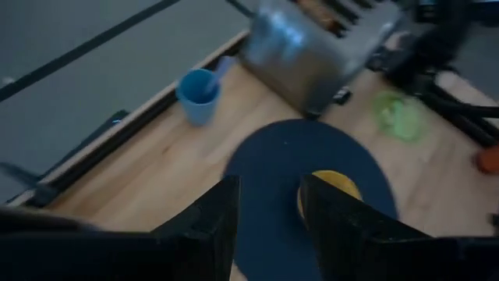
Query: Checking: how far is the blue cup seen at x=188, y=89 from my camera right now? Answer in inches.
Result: 19 in
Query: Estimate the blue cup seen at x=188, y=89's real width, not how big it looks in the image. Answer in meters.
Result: 0.08 m
